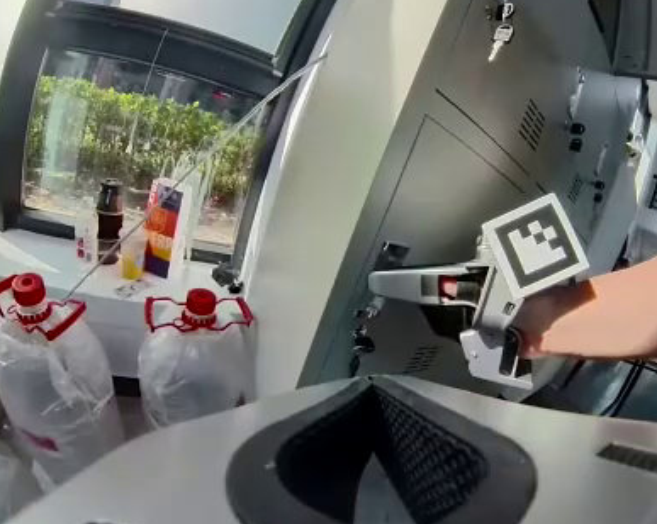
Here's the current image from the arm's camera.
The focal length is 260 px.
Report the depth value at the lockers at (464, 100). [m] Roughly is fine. I'd estimate 0.24 m.
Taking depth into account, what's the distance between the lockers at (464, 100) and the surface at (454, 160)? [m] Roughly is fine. It's about 0.07 m.
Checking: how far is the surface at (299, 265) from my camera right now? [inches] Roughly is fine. It's about 16 in away.
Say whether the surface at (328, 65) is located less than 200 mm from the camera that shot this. no
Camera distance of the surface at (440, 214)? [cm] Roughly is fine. Maybe 30 cm.
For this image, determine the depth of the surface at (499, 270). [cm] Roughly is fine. Somewhere near 17 cm.
